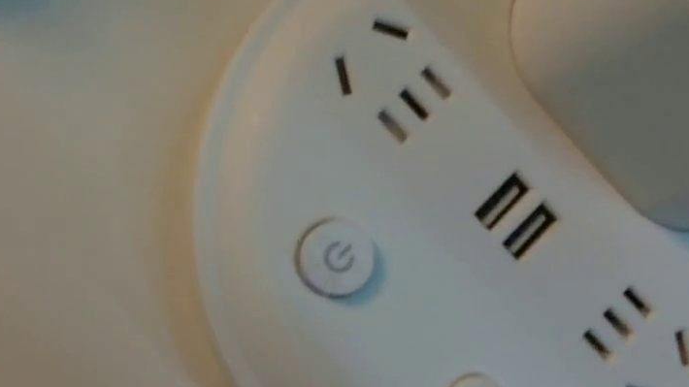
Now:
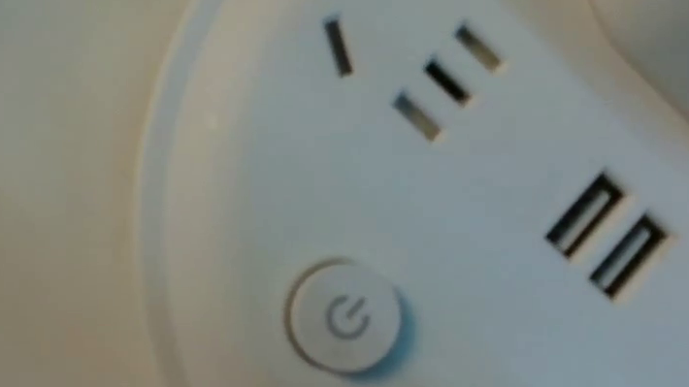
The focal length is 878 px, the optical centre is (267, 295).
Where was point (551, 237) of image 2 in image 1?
[478, 214]
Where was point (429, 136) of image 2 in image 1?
[400, 139]
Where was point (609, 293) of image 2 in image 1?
[516, 255]
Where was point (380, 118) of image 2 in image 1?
[367, 125]
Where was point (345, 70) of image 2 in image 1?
[347, 91]
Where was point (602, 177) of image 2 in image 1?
[514, 176]
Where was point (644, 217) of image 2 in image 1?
[542, 205]
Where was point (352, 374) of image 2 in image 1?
[338, 297]
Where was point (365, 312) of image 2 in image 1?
[351, 255]
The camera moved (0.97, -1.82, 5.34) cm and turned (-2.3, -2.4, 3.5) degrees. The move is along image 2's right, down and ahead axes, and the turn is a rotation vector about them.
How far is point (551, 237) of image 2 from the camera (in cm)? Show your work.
In image 1: (478, 214)
Lens distortion: small
With the camera's turn undone = (478, 214) rotated by (2.3, 2.4, -3.5) degrees = (512, 163)
Shift in y = 163 - 237 = -74 px
Pixels from centre = 163 - 295 = -132 px
Depth = (focal length · move down - pixels from centre · move ahead) / shift = (878 · (-1.82) - (-132) · 5.34) / (-74) = (-1597.96 - (-704.88)) / (-74) = -893.08 / (-74) = 12.1 cm
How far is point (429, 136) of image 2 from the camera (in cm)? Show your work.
In image 1: (400, 139)
Lens distortion: small
With the camera's turn undone = (400, 139) rotated by (2.3, 2.4, -3.5) degrees = (428, 92)
Shift in y = 92 - 136 = -44 px
Pixels from centre = 92 - 295 = -203 px
Depth = (focal length · move down - pixels from centre · move ahead) / shift = (878 · (-1.82) - (-203) · 5.34) / (-44) = (-1597.96 - (-1084.02)) / (-44) = -513.94 / (-44) = 11.7 cm
